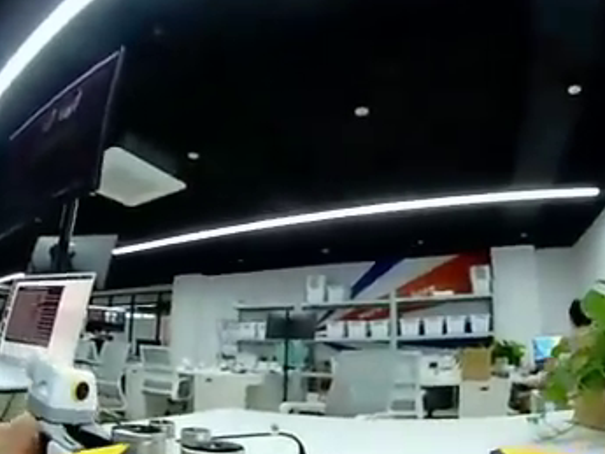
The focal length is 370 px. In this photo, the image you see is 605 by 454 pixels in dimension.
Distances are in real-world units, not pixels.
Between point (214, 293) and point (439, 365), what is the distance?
367.9 centimetres

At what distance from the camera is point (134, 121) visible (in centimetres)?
263.8

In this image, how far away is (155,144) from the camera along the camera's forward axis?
2948mm

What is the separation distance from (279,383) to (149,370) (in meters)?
1.543

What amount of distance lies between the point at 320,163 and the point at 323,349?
10.662 ft

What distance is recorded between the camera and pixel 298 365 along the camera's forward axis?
4.011 metres

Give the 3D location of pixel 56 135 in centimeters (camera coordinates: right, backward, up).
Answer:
(-60.0, -75.6, 25.0)

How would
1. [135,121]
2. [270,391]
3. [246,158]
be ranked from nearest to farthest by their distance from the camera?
[135,121] → [246,158] → [270,391]

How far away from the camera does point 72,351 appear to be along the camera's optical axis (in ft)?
2.144

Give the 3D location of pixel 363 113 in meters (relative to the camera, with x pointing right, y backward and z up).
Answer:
(0.437, -2.615, 0.845)

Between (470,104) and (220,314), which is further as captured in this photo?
(220,314)

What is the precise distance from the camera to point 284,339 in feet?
13.253

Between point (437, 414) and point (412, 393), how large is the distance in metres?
0.611

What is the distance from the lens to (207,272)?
5645 mm

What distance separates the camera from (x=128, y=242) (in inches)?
193.39

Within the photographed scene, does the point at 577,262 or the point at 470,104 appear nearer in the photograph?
the point at 470,104

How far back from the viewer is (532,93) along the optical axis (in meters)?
2.190

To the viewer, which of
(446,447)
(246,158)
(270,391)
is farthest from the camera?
(270,391)

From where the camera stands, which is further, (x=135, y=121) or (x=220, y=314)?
(x=220, y=314)

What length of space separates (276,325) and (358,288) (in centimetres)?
168.6

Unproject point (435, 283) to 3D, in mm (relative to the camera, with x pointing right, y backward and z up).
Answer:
(1890, -4994, -761)

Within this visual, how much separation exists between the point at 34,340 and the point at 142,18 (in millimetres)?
1857

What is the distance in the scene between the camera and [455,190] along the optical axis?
11.877 ft
